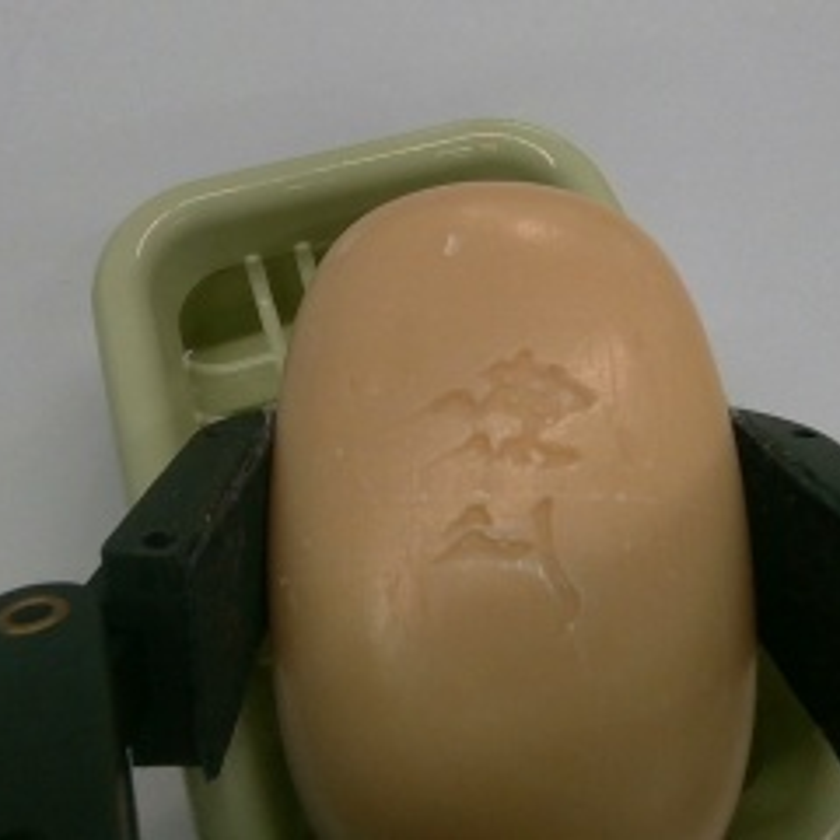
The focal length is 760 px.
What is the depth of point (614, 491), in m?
0.076
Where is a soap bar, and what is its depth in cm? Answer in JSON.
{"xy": [516, 610], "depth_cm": 7.2}
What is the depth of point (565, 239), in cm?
8.7
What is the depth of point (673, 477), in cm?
7.8
